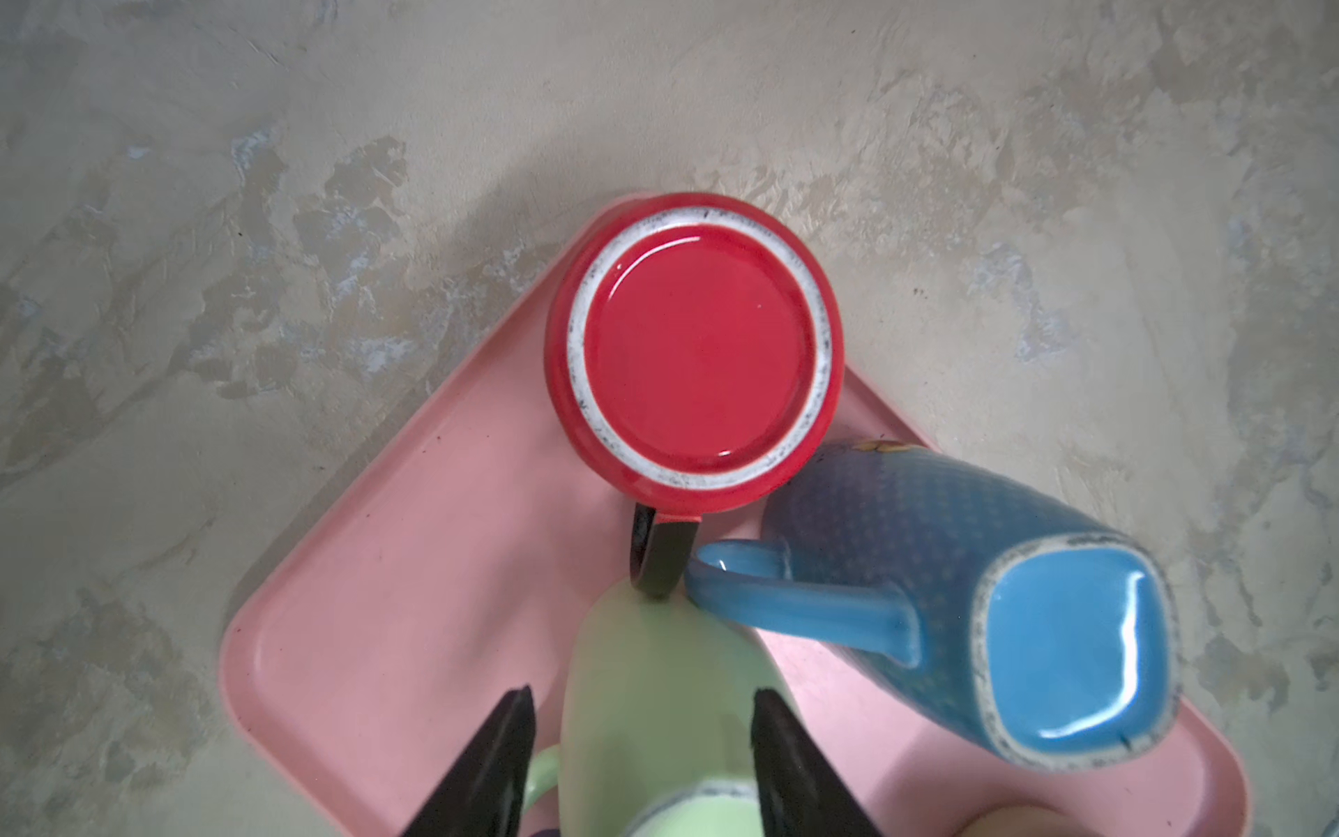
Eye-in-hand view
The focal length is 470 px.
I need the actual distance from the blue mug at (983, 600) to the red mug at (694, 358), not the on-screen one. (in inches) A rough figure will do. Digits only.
3
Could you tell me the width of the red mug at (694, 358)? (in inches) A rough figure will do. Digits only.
3
